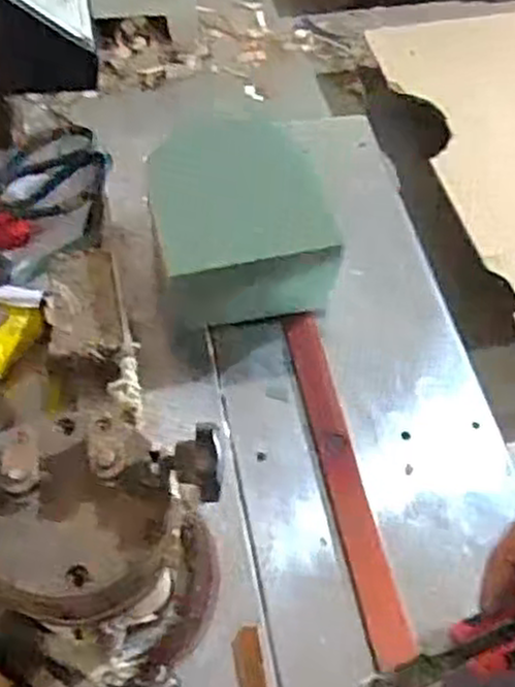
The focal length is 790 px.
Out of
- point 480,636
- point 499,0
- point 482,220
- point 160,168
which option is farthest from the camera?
point 499,0

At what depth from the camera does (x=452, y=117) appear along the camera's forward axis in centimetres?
203.0

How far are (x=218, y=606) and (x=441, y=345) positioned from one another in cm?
29.9

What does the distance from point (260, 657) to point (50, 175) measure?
1.552 feet

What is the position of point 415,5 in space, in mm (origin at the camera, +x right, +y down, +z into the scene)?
(471, -1013, 2384)

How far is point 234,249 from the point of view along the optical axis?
3.059 feet

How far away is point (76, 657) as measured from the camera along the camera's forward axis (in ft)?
1.730

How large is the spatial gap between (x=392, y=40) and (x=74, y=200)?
5.890 ft

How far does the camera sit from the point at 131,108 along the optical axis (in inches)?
87.18

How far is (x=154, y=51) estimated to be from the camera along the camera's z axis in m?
2.190

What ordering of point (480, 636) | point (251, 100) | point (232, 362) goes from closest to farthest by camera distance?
point (480, 636), point (232, 362), point (251, 100)

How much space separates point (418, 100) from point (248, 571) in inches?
70.16

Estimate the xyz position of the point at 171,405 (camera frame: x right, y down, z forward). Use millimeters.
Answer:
(-72, 52, 664)

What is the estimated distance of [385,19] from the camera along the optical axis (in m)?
2.344

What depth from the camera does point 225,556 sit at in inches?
22.80

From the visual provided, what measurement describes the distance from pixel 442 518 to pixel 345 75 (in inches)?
72.09

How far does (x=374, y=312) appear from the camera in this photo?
72.1cm

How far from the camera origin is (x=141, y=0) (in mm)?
2163

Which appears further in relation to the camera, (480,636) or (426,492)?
(426,492)

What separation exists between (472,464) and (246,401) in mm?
189

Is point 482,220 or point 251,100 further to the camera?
point 251,100

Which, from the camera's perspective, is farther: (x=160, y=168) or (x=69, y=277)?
(x=160, y=168)

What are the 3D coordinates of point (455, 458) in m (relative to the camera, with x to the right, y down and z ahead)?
(0.158, 0.092, 0.642)
